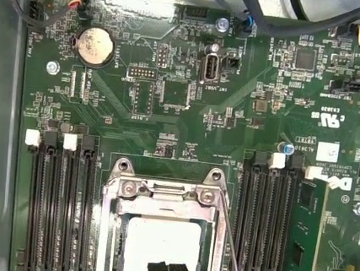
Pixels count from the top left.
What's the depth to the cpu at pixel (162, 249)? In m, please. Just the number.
0.196
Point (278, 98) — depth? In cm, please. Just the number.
20.8
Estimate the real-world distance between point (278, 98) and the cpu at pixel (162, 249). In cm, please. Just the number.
11.4
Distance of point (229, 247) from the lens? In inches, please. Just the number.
8.2
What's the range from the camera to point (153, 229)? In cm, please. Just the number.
19.5
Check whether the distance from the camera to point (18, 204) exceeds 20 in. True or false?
False.
